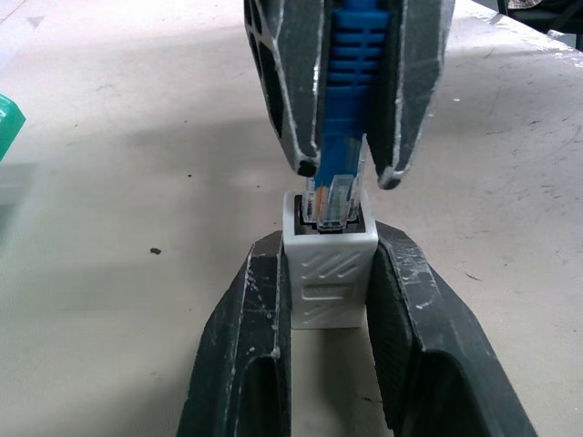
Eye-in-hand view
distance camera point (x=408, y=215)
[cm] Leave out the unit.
12.3
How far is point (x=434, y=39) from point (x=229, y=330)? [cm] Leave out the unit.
6.2
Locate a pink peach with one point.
Pink peach not found.
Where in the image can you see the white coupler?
(x=329, y=269)
